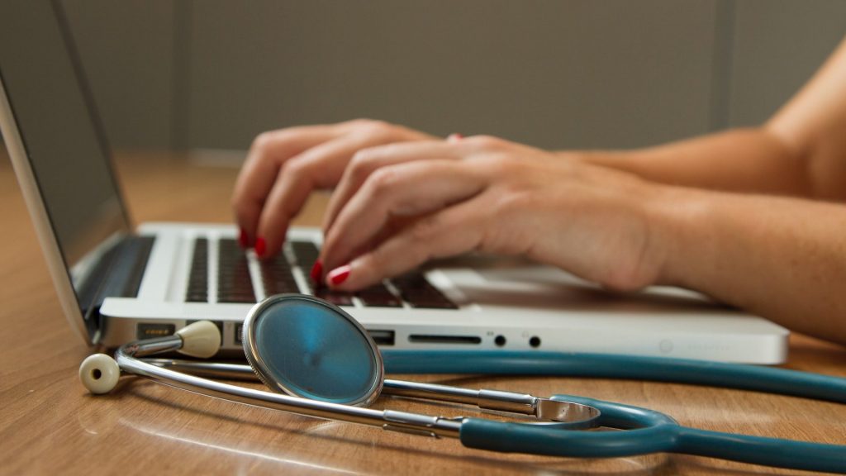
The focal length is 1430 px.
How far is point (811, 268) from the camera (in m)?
0.637
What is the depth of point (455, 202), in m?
0.677
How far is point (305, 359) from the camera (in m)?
0.487
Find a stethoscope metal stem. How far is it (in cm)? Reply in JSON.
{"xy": [422, 392], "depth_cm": 49.9}
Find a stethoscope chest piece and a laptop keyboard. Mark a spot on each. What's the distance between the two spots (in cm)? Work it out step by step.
Stethoscope chest piece: pixel (311, 349), depth ≈ 49.1 cm
Laptop keyboard: pixel (287, 281), depth ≈ 67.3 cm
Difference across the image ≈ 3.1 cm
Depth difference = 67.3 - 49.1 = 18.2 cm
Straight-line distance = sqrt(difference across the image^2 + depth difference^2) = sqrt(3.1^2 + 18.2^2) = 18.5 cm
